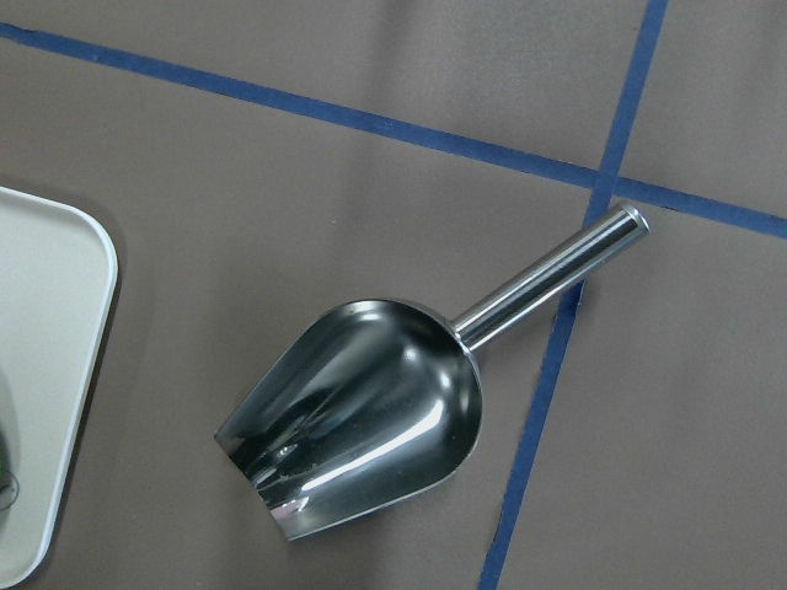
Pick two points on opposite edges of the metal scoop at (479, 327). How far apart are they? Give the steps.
Physical size ≈ 23.0 cm
Edges: (256, 490), (638, 212)
Size in pixels = sqrt((638 - 256)^2 + (490 - 212)^2) = 472 px
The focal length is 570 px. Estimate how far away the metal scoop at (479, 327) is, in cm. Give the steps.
Distance = focal length * physical size / size in pixels = 570 * 23.0 / 472 = 27.8 cm
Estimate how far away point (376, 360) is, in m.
0.274
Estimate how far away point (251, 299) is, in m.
0.313
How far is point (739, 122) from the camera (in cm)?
28.8
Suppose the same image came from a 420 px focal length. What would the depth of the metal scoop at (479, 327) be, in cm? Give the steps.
Distance = focal length * physical size / size in pixels = 420 * 23.0 / 472 = 20.5 cm
